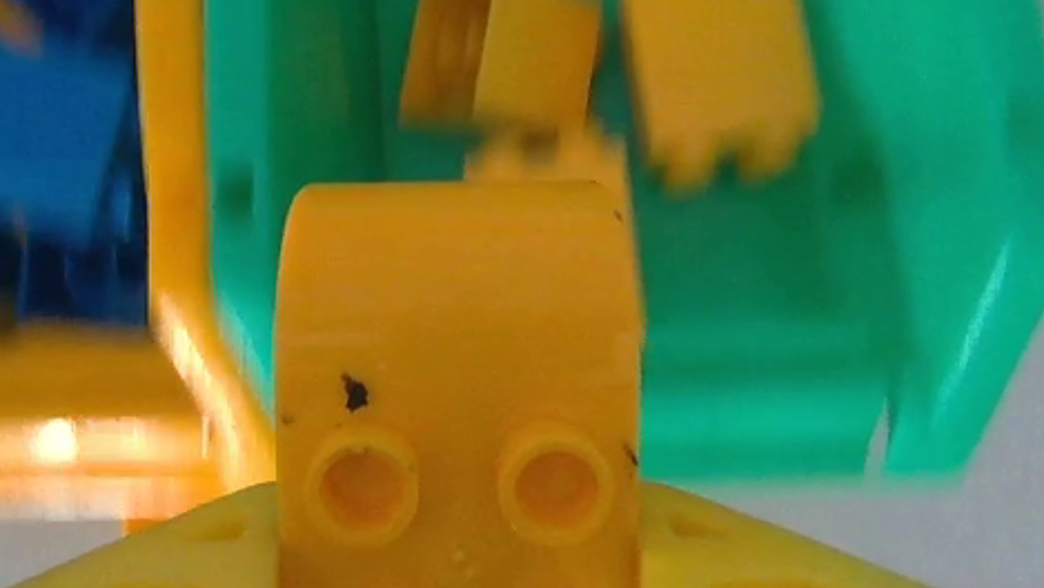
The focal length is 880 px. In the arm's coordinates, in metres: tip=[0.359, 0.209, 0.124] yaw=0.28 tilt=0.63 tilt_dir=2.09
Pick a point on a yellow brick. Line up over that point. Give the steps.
Yellow brick: pixel (459, 402)
Going straight down, the gripper lands at: (457, 533)
Gap right in the picture ≈ 0.004 m
Gap up in the picture ≈ 0.015 m
Picture right, in the arm's axes = (cos(yaw), sin(yaw)) = (cos(0.28), sin(0.28)) = (0.961, 0.276)
Picture up, in the arm's axes = (-sin(yaw), cos(yaw)) = (-0.276, 0.961)
Move = gap right * picture right + gap up * picture up = 0.004 * (0.961, 0.276) + 0.015 * (-0.276, 0.961) = (0.000, 0.016) m
Target = tip + move = (0.359, 0.209) + (0.000, 0.016) = (0.359, 0.225) m
Length of the move = sqrt(0.000^2 + 0.016^2) = 0.016 m
Lined up already (within 0.02 m)? 0.016 < 0.02, so yes
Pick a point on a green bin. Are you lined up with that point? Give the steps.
Green bin: pixel (989, 112)
Going straight down, the gripper lands at: (457, 533)
Gap right in the picture ≈ 0.068 m
Gap up in the picture ≈ 0.050 m
Picture right, in the arm's axes = (cos(yaw), sin(yaw)) = (cos(0.28), sin(0.28)) = (0.961, 0.276)
Picture up, in the arm's axes = (-sin(yaw), cos(yaw)) = (-0.276, 0.961)
Move = gap right * picture right + gap up * picture up = 0.068 * (0.961, 0.276) + 0.050 * (-0.276, 0.961) = (0.052, 0.067) m
Target = tip + move = (0.359, 0.209) + (0.052, 0.067) = (0.411, 0.276) m
Length of the move = sqrt(0.052^2 + 0.067^2) = 0.085 m
Lined up (within 0.02 m)? 0.085 >= 0.02, so no
